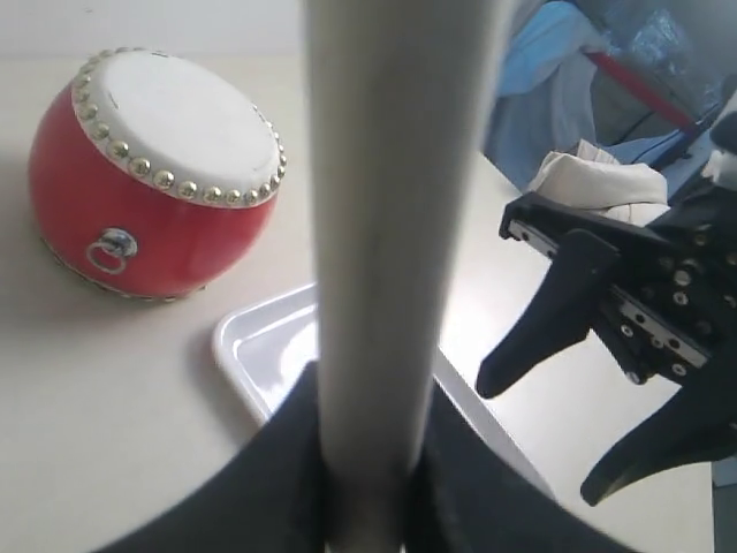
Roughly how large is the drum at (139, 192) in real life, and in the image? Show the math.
True size ~ 15.0 cm
Edge pixels: (86, 277), (215, 74)
Size in pixels = sqrt((215 - 86)**2 + (277 - 74)**2) = 241 px
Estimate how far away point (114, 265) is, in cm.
31.4
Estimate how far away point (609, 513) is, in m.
0.495
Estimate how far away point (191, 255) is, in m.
0.324
